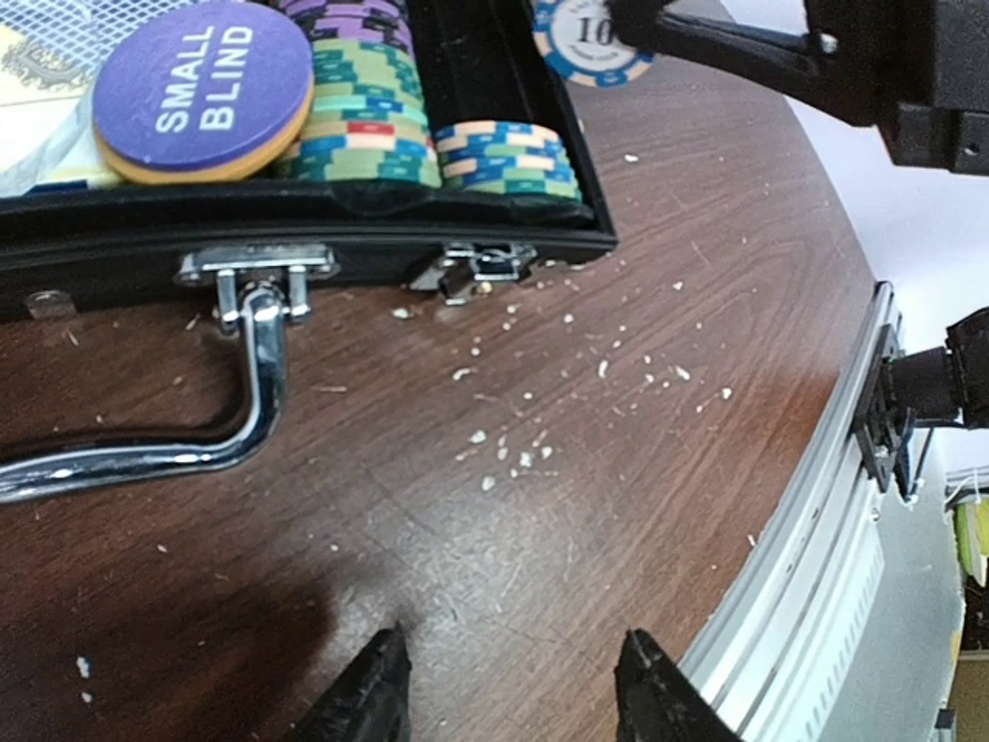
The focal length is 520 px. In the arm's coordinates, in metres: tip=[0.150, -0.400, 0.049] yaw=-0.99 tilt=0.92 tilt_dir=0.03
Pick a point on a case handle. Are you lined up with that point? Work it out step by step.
Case handle: at (255, 387)
Spot straight below the gripper: (428, 628)
Offset right in the image: about -0.050 m
Offset up in the image: about 0.051 m
Image right, in the arm's axes = (cos(yaw), sin(yaw)) = (cos(-0.99), sin(-0.99)) = (0.549, -0.836)
Image up, in the arm's axes = (-sin(yaw), cos(yaw)) = (0.836, 0.549)
Move = offset right * image right + offset up * image up = -0.050 * (0.549, -0.836) + 0.051 * (0.836, 0.549) = (0.015, 0.070) m
Target = tip + move = (0.150, -0.400) + (0.015, 0.070) = (0.165, -0.330) m
Length of the move = sqrt(0.015^2 + 0.070^2) = 0.072 m
Lined up (within 0.02 m)? 0.072 >= 0.02, so no
